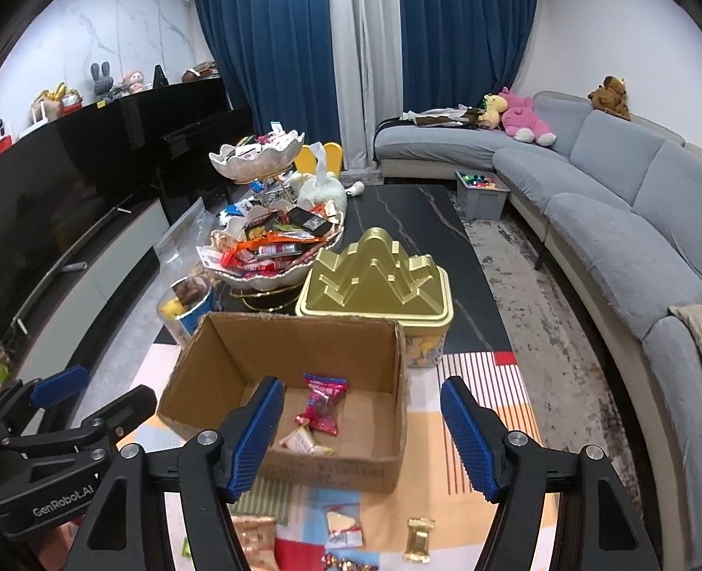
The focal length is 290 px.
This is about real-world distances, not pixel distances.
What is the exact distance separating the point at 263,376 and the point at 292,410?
0.066 metres

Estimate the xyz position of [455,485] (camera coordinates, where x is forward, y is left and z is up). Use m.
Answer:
(0.269, -0.124, -0.238)

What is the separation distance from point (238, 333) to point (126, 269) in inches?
52.61

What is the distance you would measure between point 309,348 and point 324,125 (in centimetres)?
236.7

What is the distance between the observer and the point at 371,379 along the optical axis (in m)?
0.353

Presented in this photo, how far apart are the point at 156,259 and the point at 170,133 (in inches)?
29.84

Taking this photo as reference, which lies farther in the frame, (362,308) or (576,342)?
(576,342)

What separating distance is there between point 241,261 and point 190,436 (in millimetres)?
346

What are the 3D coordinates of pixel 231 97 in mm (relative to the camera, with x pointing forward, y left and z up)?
(2093, 1109, 1739)

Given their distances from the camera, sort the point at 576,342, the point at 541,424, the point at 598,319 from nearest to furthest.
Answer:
1. the point at 541,424
2. the point at 598,319
3. the point at 576,342

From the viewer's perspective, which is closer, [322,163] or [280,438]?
[280,438]

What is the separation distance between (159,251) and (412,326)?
475 millimetres

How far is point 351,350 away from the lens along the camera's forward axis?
320 millimetres

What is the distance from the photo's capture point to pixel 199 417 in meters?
0.277

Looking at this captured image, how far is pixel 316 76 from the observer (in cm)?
191.8

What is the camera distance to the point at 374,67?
1.907 m

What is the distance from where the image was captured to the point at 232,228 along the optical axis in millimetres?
582

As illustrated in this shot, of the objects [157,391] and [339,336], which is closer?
[339,336]

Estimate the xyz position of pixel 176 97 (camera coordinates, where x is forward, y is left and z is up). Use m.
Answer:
(1.493, 1.278, 1.384)

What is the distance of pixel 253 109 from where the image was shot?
2.123 metres

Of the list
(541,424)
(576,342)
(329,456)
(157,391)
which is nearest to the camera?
(329,456)

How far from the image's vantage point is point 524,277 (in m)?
1.128

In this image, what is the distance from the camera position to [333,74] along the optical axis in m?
1.913
